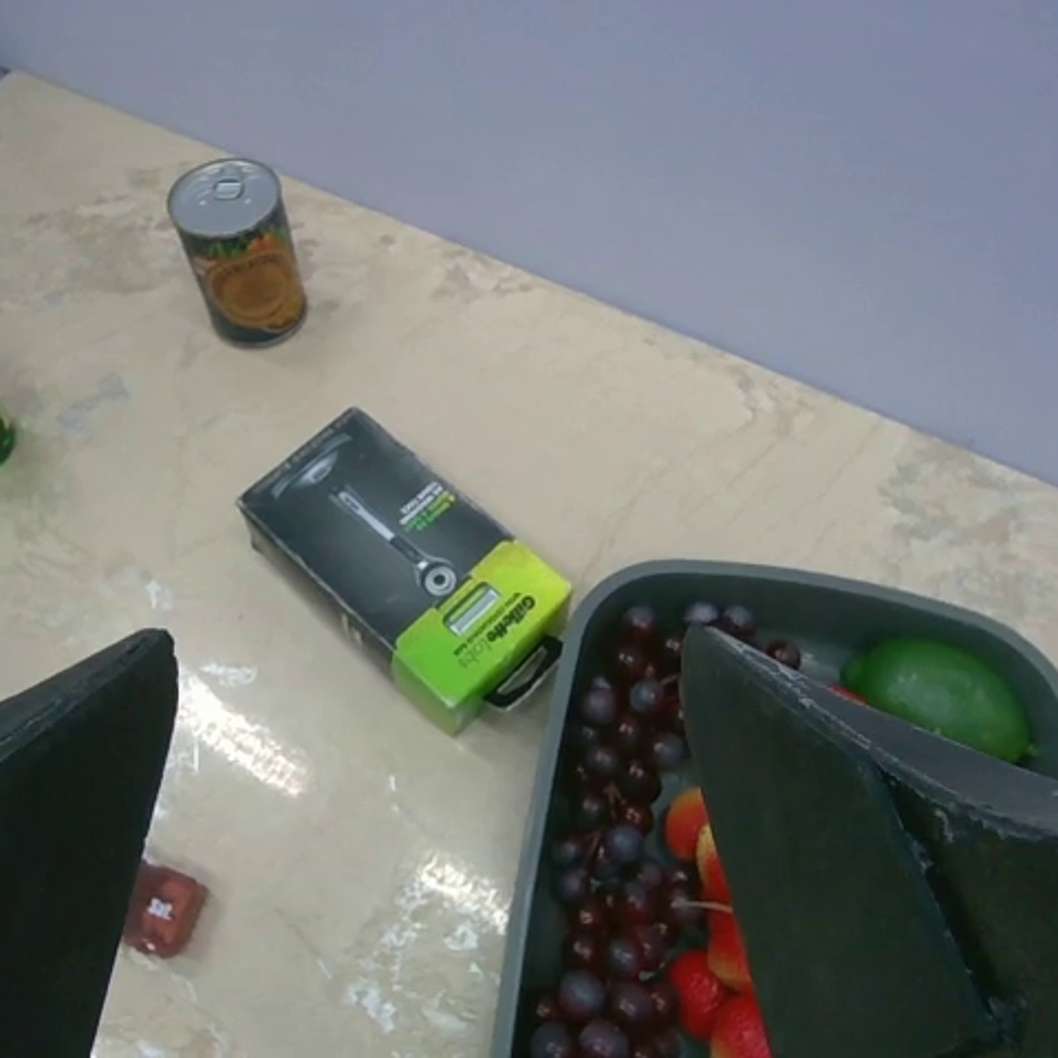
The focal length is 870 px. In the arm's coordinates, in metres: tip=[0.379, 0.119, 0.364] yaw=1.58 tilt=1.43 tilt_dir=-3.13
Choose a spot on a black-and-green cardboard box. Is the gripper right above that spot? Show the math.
Black-and-green cardboard box: pixel (433, 589)
Spot straight below the gripper: (466, 927)
Error right in the picture ≈ -0.013 m
Error up in the picture ≈ 0.165 m
Picture right, in the arm's axes = (cos(yaw), sin(yaw)) = (cos(1.58), sin(1.58)) = (-0.009, 1.000)
Picture up, in the arm's axes = (-sin(yaw), cos(yaw)) = (-1.000, -0.009)
Move = error right · picture right + error up · picture up = -0.013 · (-0.009, 1.000) + 0.165 · (-1.000, -0.009) = (-0.165, -0.014) m
Goal = tip + move = (0.379, 0.119) + (-0.165, -0.014) = (0.214, 0.105) m
Length of the move = √((-0.165)² + (-0.014)²) = 0.166 m
Lined up (within 0.02 m)? 0.166 ≥ 0.02, so no
